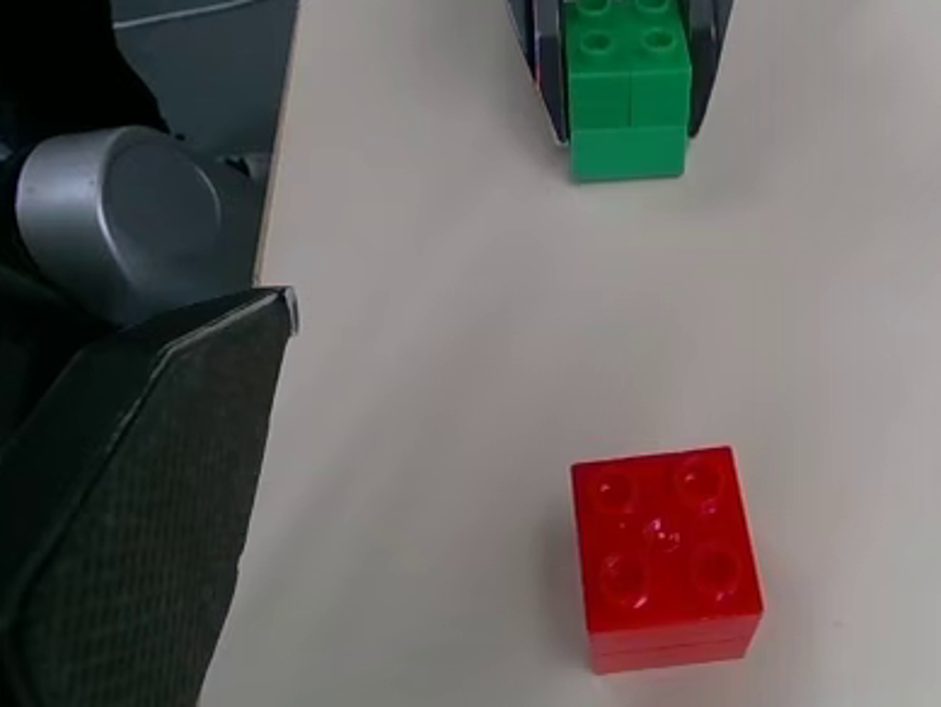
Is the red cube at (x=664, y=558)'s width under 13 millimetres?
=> no
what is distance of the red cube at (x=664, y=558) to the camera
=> 0.166 metres
